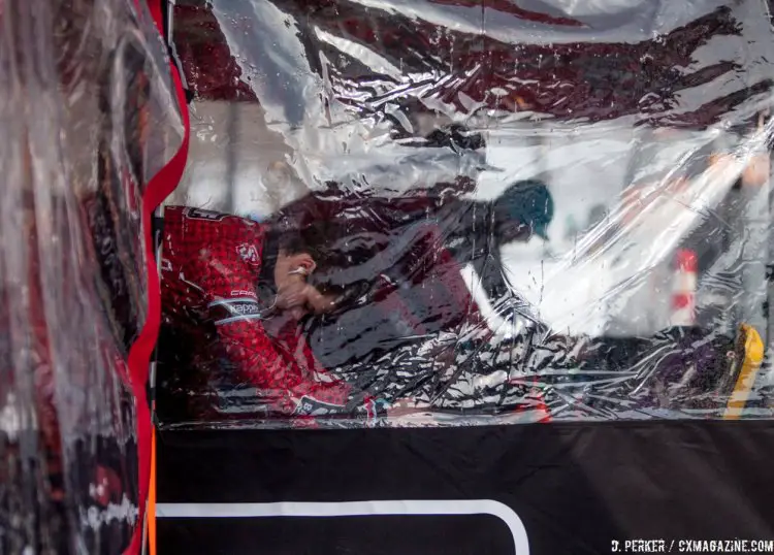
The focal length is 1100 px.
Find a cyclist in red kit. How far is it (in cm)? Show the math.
Pixel: (240, 314)
Edges: (176, 206), (296, 415)
Size in the image = √((296 − 176)² + (415 − 206)²) = 241 px
Real size ≈ 63.0 cm
Depth = focal length × real size ÷ size in the image = 1100 × 63.0 ÷ 241 = 287.6 cm
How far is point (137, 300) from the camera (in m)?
2.416
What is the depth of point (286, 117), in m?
2.897
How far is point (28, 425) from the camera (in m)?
2.255
